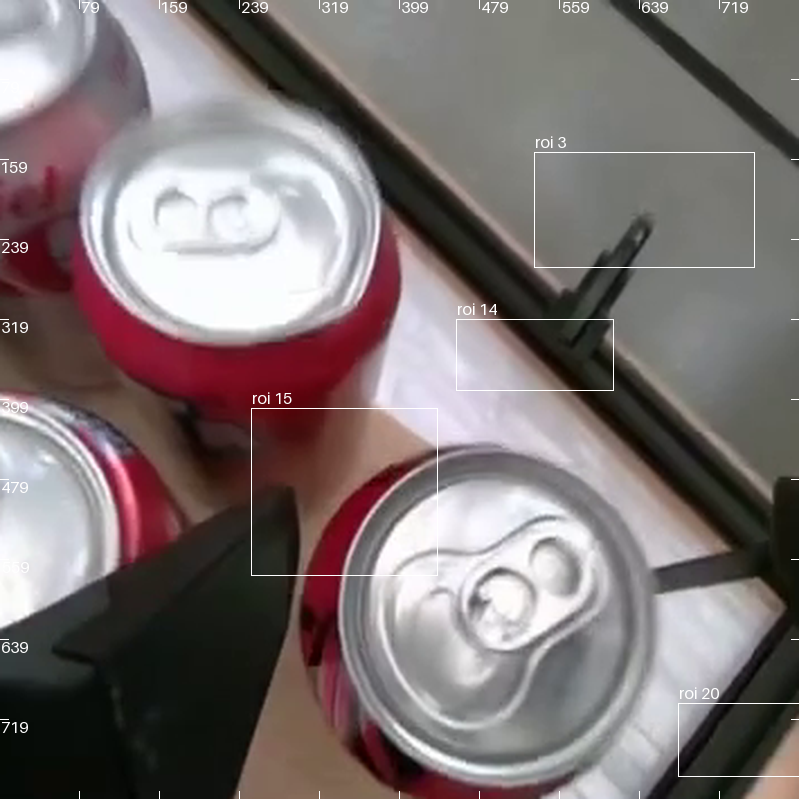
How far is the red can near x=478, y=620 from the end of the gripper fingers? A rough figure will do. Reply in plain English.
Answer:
2 cm.
